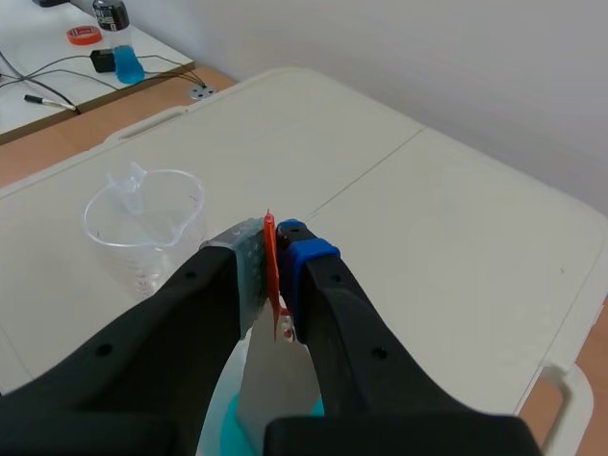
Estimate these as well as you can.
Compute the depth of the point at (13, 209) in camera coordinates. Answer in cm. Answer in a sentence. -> The point at (13, 209) sits 40.5 centimetres from the camera.
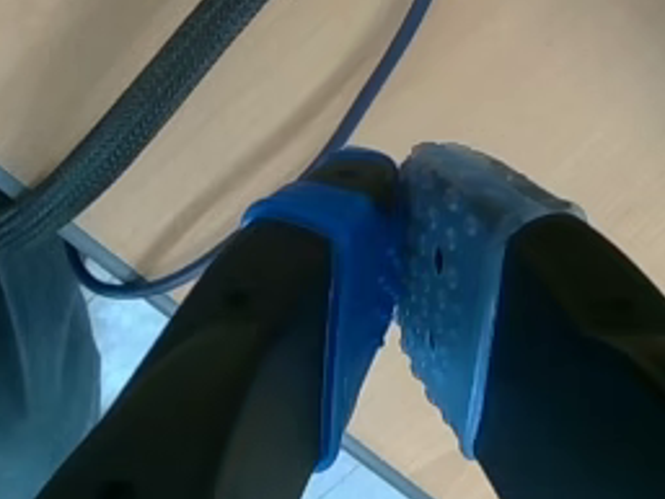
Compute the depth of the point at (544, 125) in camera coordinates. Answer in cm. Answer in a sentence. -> The point at (544, 125) sits 35.7 centimetres from the camera.
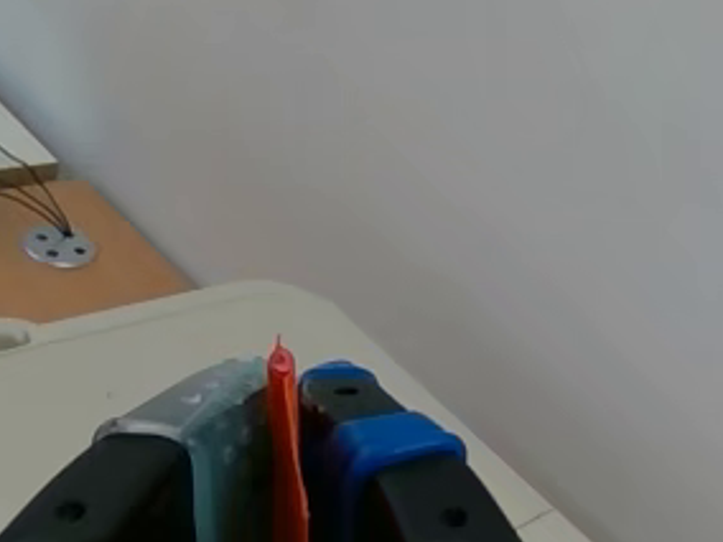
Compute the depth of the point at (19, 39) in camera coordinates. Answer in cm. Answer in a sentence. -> The point at (19, 39) sits 122.7 centimetres from the camera.
